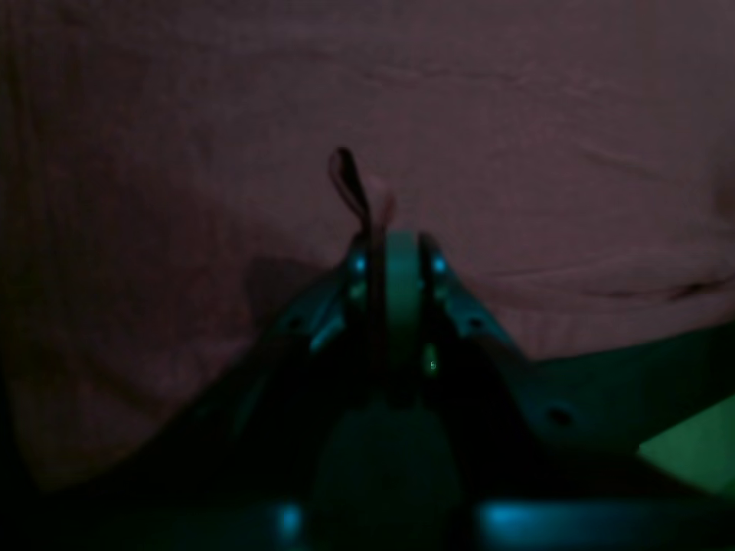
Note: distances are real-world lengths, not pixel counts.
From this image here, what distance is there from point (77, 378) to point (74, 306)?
2.5 cm

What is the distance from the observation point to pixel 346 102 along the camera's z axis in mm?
206

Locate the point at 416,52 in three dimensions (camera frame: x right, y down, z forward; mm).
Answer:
(27, -122, 226)

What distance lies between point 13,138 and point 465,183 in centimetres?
19.4

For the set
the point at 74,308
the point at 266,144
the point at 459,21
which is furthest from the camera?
the point at 459,21

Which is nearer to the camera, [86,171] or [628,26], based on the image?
[86,171]

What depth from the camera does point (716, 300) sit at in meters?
0.299

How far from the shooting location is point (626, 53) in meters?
0.294

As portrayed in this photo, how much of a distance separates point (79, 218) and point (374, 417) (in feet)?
0.467

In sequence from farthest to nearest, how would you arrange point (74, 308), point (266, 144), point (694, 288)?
point (694, 288) → point (266, 144) → point (74, 308)

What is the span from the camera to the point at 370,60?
21.5 cm

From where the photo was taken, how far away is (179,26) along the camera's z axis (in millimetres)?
179

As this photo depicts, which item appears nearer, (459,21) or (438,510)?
(438,510)

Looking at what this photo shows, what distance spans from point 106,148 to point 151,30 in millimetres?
54

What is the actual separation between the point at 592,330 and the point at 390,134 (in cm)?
17.2

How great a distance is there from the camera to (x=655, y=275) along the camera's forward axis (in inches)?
10.73

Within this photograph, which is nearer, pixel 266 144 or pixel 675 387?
pixel 266 144

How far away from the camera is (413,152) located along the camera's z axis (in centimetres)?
21.7

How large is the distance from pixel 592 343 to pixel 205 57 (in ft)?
0.855

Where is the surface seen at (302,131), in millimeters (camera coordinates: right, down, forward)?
(-30, -67, 196)

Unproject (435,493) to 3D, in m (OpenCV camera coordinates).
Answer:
(0.033, 0.106, 0.200)

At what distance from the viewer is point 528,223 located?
0.238 m

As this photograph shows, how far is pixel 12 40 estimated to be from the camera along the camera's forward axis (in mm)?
154
